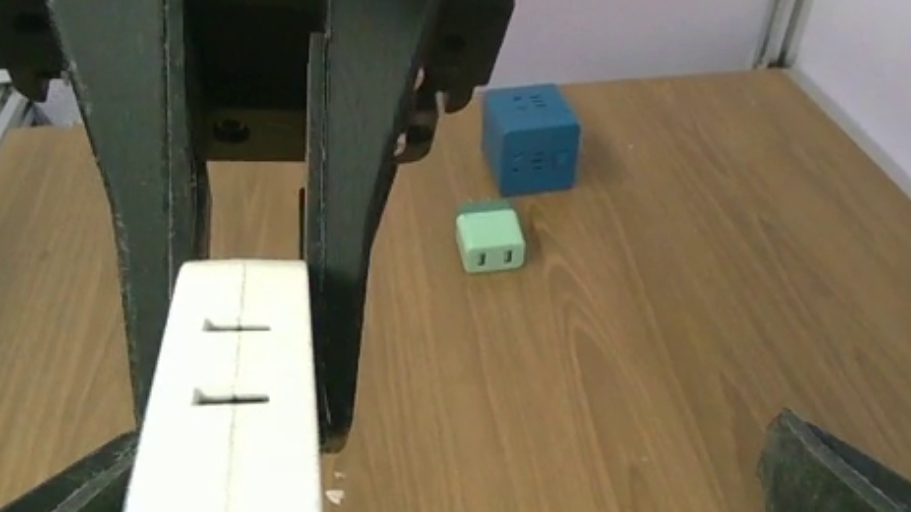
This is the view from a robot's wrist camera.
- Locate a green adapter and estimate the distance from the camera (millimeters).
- <490, 237>, 507 mm
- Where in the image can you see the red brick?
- I can't spot any red brick.
